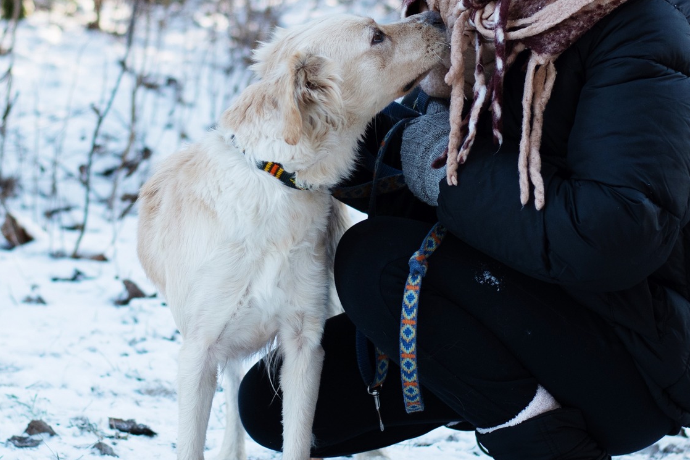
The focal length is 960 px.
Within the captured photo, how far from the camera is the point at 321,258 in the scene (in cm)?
243

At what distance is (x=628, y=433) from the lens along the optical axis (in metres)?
2.17

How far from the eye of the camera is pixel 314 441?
8.36ft

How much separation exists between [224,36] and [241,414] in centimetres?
448

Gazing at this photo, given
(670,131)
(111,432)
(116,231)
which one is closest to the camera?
(670,131)

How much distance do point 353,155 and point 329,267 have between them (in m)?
0.30

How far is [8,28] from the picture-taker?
614 centimetres

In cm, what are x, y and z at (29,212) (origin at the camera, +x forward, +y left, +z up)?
(478, 160, 9)

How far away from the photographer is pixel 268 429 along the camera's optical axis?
8.39ft

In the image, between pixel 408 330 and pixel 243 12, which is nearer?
pixel 408 330

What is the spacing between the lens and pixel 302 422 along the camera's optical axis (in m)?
2.36

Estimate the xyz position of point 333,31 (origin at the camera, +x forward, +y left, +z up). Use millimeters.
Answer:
(2500, 30, 524)

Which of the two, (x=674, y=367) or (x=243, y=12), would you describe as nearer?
(x=674, y=367)

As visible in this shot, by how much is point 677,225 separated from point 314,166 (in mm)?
900

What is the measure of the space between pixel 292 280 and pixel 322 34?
653 millimetres

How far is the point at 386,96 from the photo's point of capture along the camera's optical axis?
8.18 feet

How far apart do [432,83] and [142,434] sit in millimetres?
1362

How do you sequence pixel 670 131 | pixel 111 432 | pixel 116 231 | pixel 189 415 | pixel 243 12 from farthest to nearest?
1. pixel 243 12
2. pixel 116 231
3. pixel 111 432
4. pixel 189 415
5. pixel 670 131

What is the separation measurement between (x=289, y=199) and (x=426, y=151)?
366 mm

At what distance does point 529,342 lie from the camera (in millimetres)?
2118

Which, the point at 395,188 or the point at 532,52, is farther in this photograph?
the point at 395,188

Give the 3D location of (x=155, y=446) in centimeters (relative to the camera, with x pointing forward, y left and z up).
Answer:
(281, 56, -63)

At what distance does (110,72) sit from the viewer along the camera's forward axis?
20.3 feet
